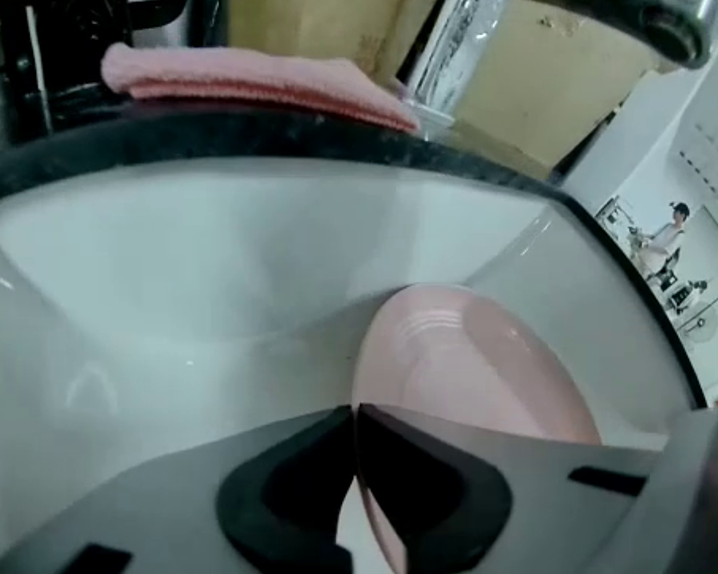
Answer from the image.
I want the one farther from the camera, the folded pink cloth seen at (252,81) or point (243,227). Answer in JSON.
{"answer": "point (243,227)"}

depth check: point (417,103) vs point (309,102), which is farther
Answer in JSON.
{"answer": "point (417,103)"}

Point (371,251) — depth? Give it in mm. Answer in JSON.
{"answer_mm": 129}

Which sits closer to the camera, point (236,141) or point (454,162), in this frame? Answer in JSON.
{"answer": "point (236,141)"}

Tell me how far it is between the folded pink cloth seen at (252,81) and point (417,103). Give it in mm. Answer in JSON.
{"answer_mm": 106}

Point (392,221) is how far from the camera? Give it in mm. Answer in JSON.
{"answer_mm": 119}

